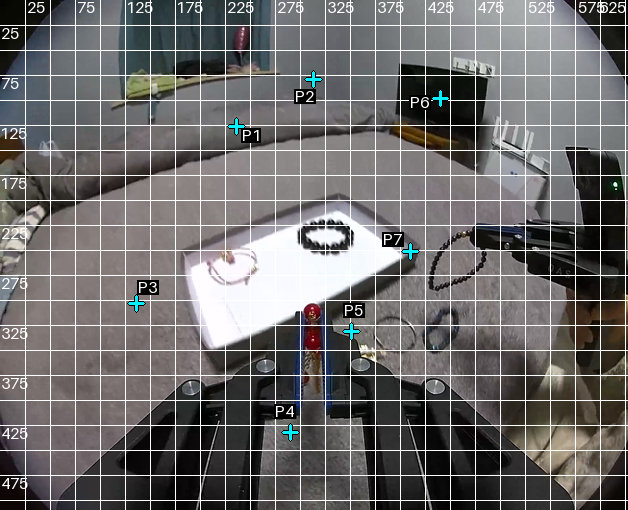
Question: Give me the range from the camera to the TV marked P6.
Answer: approximately 117.7 cm

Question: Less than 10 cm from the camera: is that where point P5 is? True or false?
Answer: false

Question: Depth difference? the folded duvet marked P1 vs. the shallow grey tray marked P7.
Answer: approximately 43.6 cm

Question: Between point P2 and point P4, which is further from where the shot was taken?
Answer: point P2

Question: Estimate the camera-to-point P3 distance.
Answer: approximately 27.5 cm

